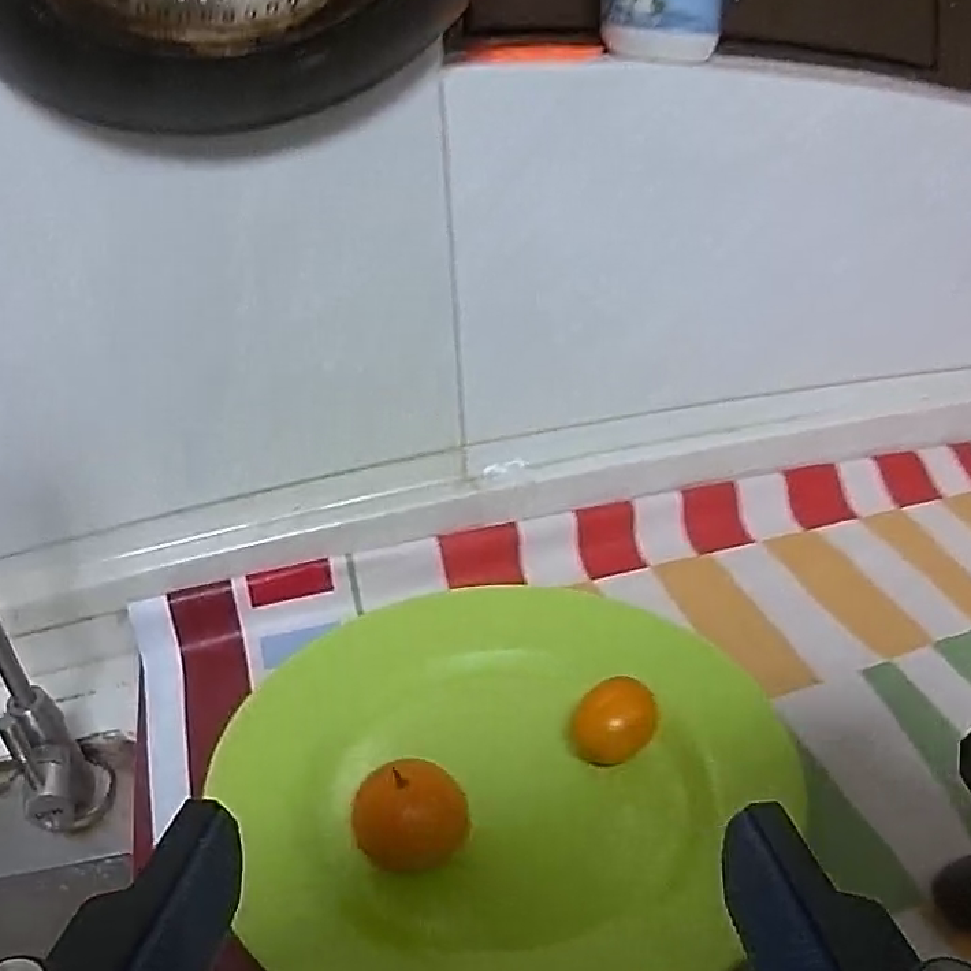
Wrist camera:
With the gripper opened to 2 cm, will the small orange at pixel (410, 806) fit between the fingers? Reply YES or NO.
NO
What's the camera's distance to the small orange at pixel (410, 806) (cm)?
It's 27.0 cm away.
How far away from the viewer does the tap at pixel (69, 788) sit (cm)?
30.2 cm from the camera.
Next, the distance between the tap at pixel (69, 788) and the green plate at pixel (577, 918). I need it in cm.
It comes to 20.3 cm.
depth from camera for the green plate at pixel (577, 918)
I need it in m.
It's 0.265 m away.
